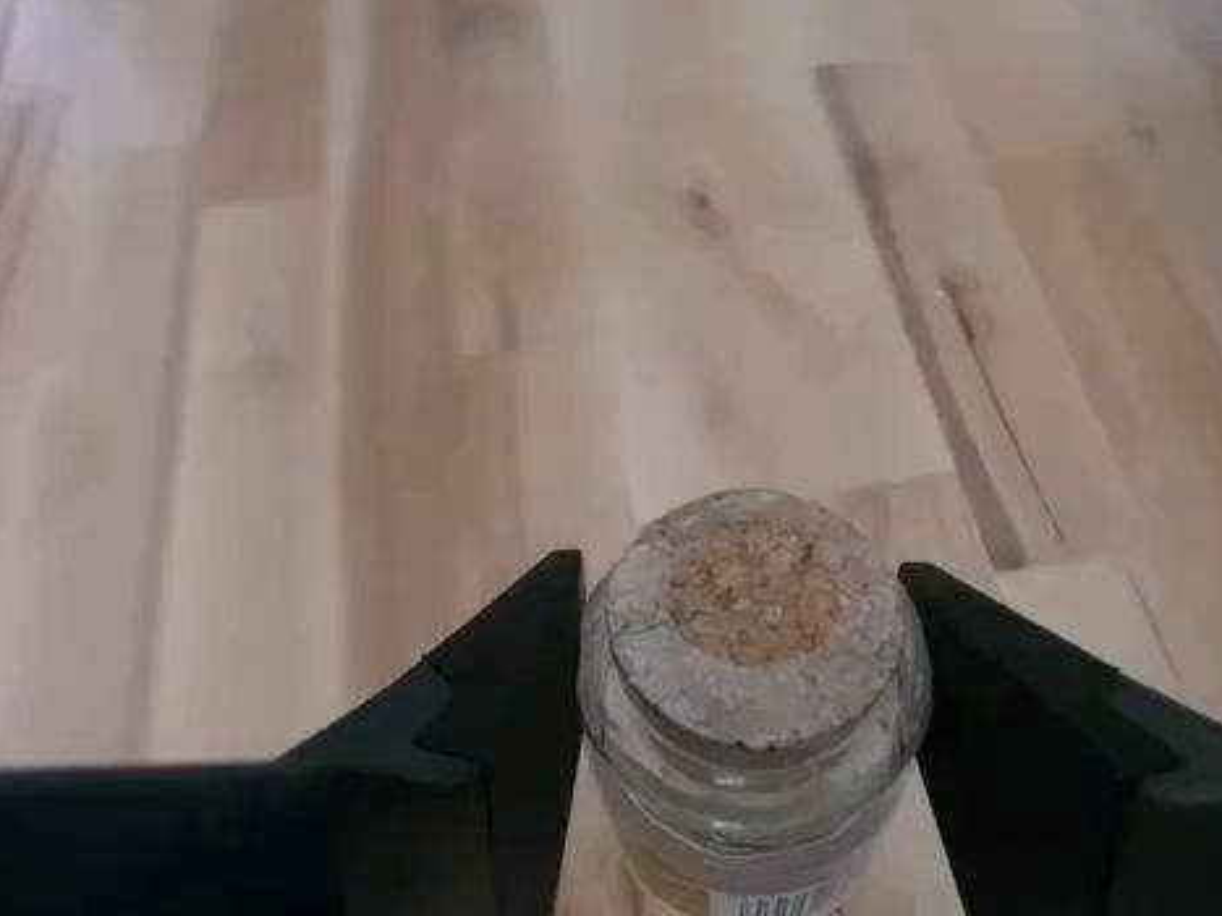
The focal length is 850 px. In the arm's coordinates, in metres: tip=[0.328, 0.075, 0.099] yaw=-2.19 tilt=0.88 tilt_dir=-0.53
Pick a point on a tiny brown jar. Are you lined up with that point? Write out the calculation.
Tiny brown jar: at (752, 660)
Where the gripper would land if it went straight down: (749, 596)
Error right in the image ≈ 0.000 m
Error up in the image ≈ -0.014 m
Image right, in the arm's axes = (cos(yaw), sin(yaw)) = (cos(-2.19), sin(-2.19)) = (-0.580, -0.814)
Image up, in the arm's axes = (-sin(yaw), cos(yaw)) = (0.814, -0.580)
Move = error right × image right + error up × image up = 0.000 × (-0.580, -0.814) + (-0.014) × (0.814, -0.580) = (-0.011, 0.008) m
Goal = tip + move = (0.328, 0.075) + (-0.011, 0.008) = (0.317, 0.083) m
Distance to move = √((-0.011)² + 0.008²) = 0.014 m
Lined up (within 0.02 m)? 0.014 < 0.02, so yes
